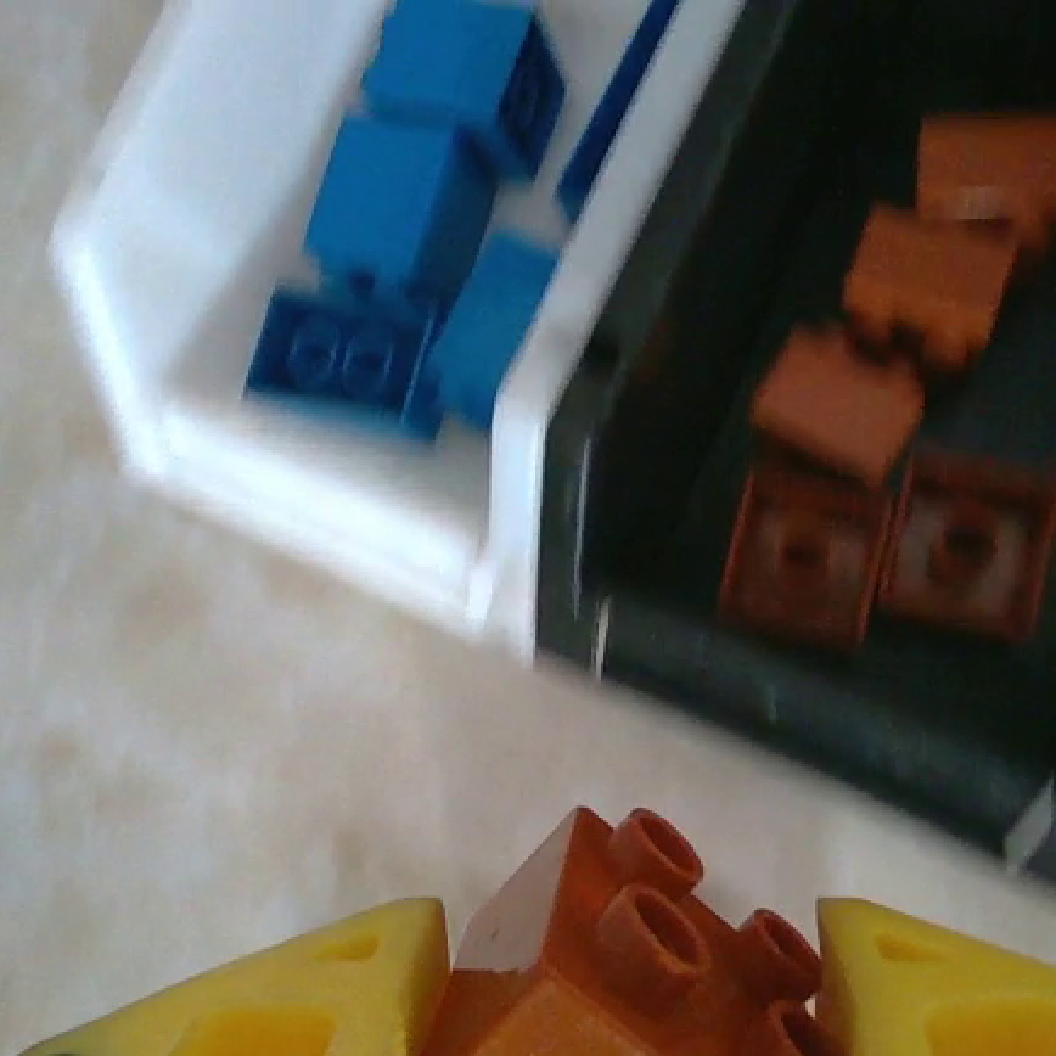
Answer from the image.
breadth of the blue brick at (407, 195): 42 millimetres.
